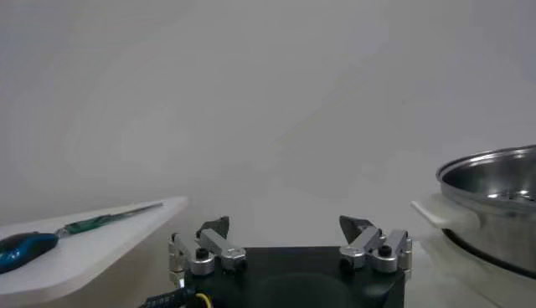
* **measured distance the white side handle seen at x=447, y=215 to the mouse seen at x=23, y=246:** 0.547 metres.
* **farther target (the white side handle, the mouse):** The mouse.
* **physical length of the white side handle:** 0.071 metres.
